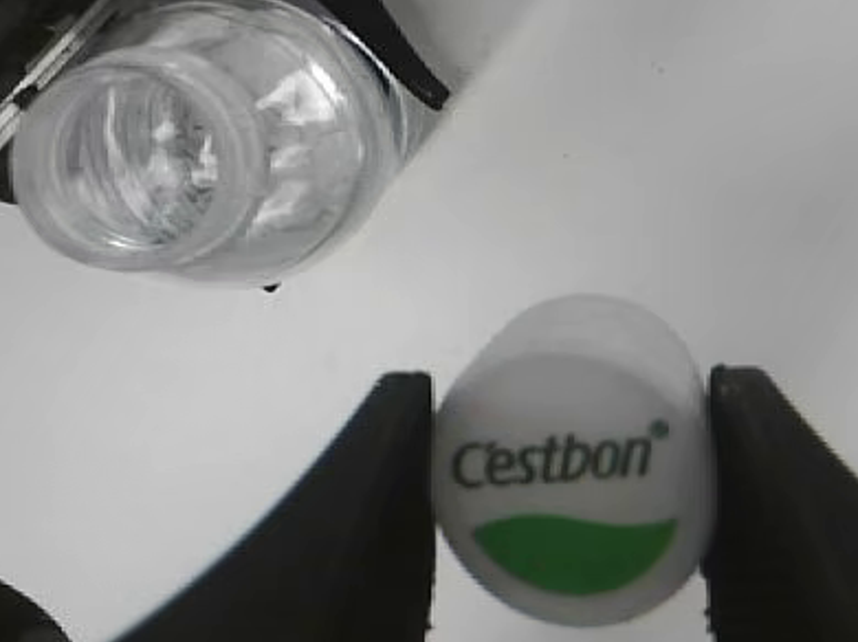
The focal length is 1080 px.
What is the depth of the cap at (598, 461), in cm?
10.9
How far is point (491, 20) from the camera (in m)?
0.309
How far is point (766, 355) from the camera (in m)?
0.335
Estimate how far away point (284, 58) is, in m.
0.191
